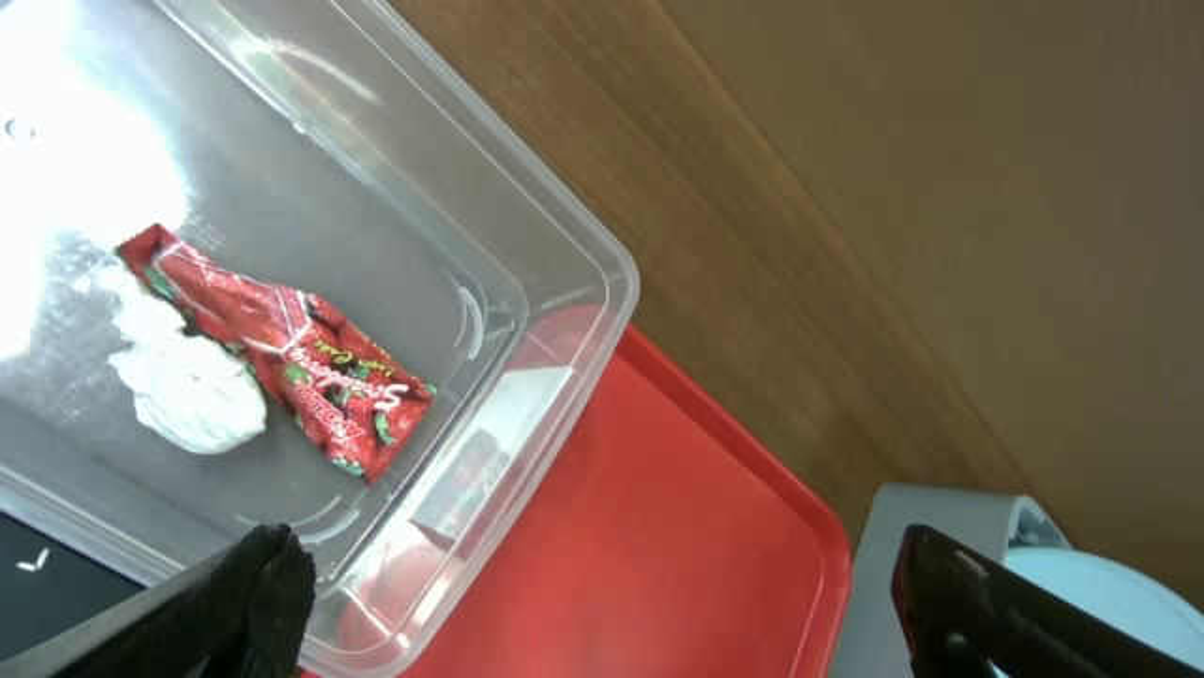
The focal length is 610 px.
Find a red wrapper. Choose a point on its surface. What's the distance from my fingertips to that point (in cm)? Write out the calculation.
Where the fingertips would meet: at (597, 557), depth ≈ 9.5 cm
Red wrapper: at (358, 402), depth ≈ 27.4 cm
Ahead = object depth - fingertip depth = 27.4 - 9.5 = 17.9 cm
Right of the fingertips ≈ -10.9 cm
Down from the fingertips ≈ -0.6 cm
Straight-line distance = √(ahead² + right² + down²) = √(17.9² + (-10.9)² + (-0.6)²) = 21.0 cm
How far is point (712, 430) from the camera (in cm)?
39.9
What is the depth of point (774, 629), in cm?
40.3
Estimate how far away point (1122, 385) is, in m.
0.513
